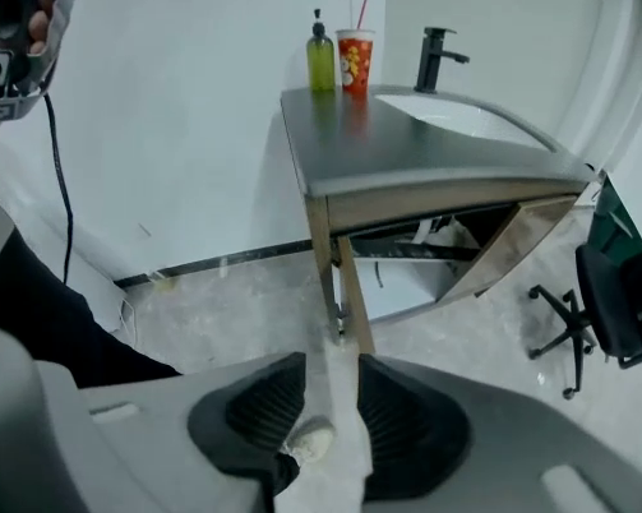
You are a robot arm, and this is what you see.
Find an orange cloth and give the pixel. I don't see any orange cloth in this image.
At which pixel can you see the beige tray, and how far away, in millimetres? No beige tray in view, so I can't say.
From where this photo was taken, how far away is the counter at pixel x=430, y=165? No need to be exact. Approximately 154 millimeters.
Estimate the true distance between the spot at pixel x=241, y=260 and the spot at pixel x=244, y=146. No need to be exact. It comes to 585 millimeters.
Checking: how far is the spot at pixel x=493, y=332 from my camera right now? No need to be exact. 689 millimeters or so.
